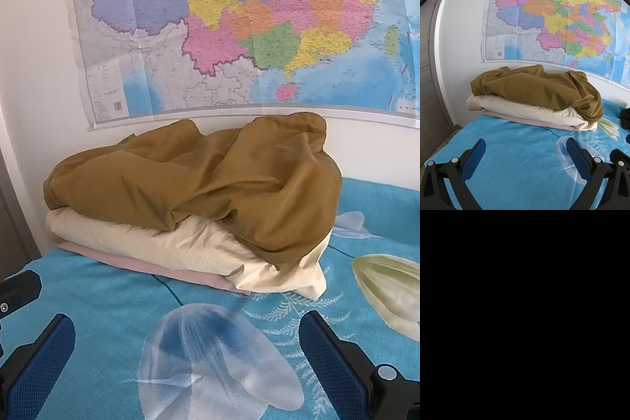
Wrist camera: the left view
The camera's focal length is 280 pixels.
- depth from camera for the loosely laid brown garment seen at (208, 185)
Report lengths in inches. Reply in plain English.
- The distance between the lens and the loosely laid brown garment seen at (208, 185) is 9.0 inches.
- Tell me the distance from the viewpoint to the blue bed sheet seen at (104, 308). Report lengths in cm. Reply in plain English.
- Along the camera's viewing axis, the blue bed sheet seen at (104, 308) is 26.0 centimeters out.
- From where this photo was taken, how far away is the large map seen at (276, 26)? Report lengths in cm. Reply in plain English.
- The large map seen at (276, 26) has a depth from the camera of 33.2 centimeters.
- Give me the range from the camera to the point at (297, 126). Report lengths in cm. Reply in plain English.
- The point at (297, 126) has a depth from the camera of 33.4 centimeters.
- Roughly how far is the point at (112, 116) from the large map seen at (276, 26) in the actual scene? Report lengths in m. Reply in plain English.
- distance from the point at (112, 116) to the large map seen at (276, 26) is roughly 0.407 meters
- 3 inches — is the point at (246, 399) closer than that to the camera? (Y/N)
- N
